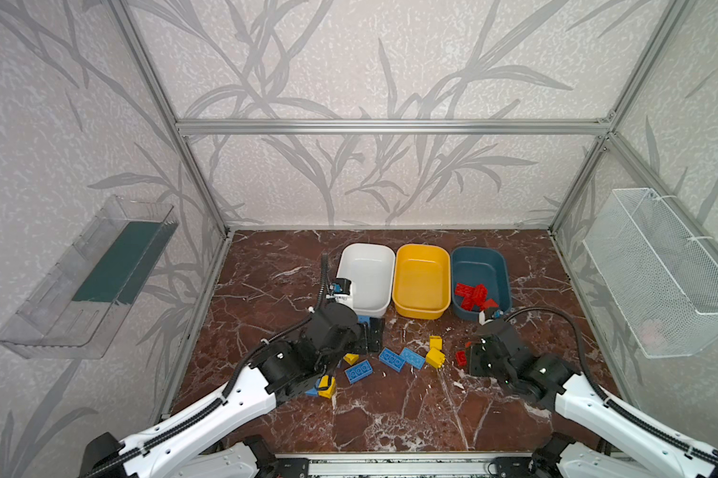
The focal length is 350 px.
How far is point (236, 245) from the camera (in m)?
1.188
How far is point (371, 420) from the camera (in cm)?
82.9
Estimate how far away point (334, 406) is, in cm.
84.9
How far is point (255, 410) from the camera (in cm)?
48.3
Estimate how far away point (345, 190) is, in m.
1.159
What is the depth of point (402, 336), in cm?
96.5
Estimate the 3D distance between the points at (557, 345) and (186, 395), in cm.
97.5
